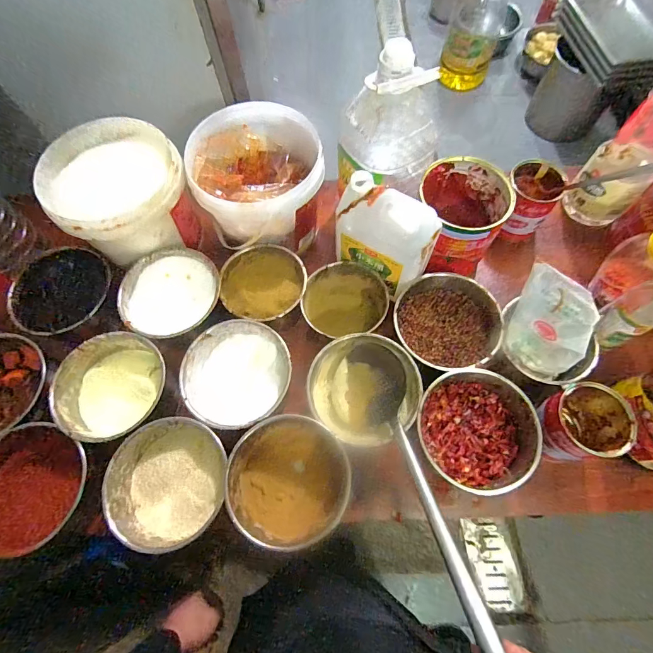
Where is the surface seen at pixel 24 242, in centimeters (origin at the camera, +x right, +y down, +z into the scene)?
(-56.0, -15.5, 69.6)

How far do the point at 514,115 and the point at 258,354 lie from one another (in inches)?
94.47

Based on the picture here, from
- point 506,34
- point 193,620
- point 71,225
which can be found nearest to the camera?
point 193,620

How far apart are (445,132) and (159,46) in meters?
1.990

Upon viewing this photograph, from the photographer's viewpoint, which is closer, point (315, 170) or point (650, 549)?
point (315, 170)

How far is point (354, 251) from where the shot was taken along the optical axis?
66.1 cm

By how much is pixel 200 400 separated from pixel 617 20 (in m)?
2.470

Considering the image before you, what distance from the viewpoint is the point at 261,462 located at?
60.8cm

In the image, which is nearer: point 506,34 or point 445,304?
point 445,304

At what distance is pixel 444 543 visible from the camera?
1.322 ft

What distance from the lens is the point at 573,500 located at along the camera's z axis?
23.20 inches

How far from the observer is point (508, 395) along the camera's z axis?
60.3 cm

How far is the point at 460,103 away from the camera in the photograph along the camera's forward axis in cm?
232.7

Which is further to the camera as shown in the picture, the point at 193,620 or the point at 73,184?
the point at 73,184

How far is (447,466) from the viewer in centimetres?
60.0

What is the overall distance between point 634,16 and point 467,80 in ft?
2.592

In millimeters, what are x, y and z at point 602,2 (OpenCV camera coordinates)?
(1428, -1679, 1946)

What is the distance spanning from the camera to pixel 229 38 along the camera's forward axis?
0.758 meters

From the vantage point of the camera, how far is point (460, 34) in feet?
7.088

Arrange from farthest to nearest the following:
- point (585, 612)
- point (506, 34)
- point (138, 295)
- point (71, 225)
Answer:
point (506, 34)
point (585, 612)
point (138, 295)
point (71, 225)

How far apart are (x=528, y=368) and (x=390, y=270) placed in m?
0.291

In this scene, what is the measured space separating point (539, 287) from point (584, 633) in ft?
4.305

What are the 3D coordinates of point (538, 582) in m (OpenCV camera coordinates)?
(0.705, 0.850, 1.250)
